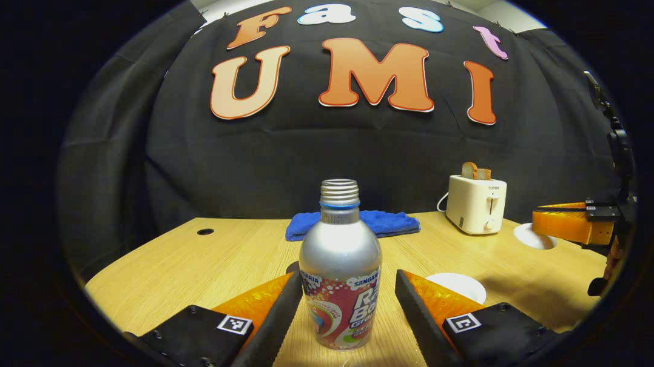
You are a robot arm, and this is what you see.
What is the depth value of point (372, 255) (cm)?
11.0cm
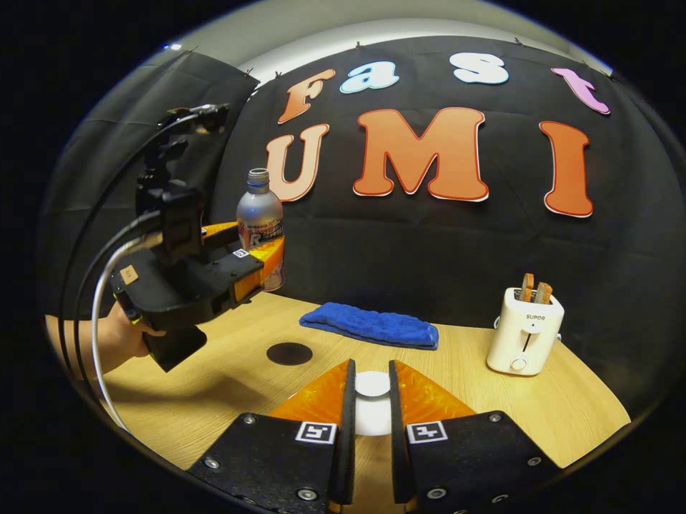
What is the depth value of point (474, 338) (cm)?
47.1cm
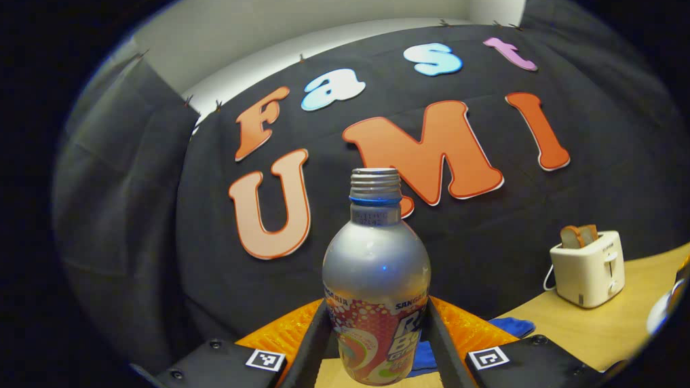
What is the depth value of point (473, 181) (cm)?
45.7cm
